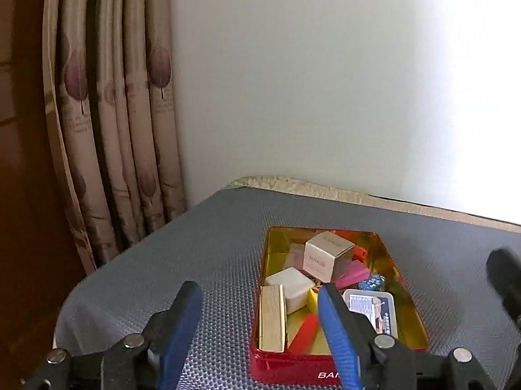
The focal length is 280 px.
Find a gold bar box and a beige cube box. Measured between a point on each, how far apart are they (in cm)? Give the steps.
Gold bar box: at (274, 323), depth ≈ 27.0 cm
Beige cube box: at (327, 255), depth ≈ 31.0 cm
Offset in the image plane ≈ 9.1 cm
Depth offset = 31.0 − 27.0 = 4.0 cm
Distance = √(offset in the image plane² + depth offset²) = √(9.1² + 4.0²) = 9.9 cm
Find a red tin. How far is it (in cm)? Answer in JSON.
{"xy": [295, 370], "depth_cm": 21.9}
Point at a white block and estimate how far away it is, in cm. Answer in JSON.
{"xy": [293, 291], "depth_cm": 32.0}
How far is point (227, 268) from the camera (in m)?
0.414
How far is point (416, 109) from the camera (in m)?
0.561
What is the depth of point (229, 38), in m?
0.677
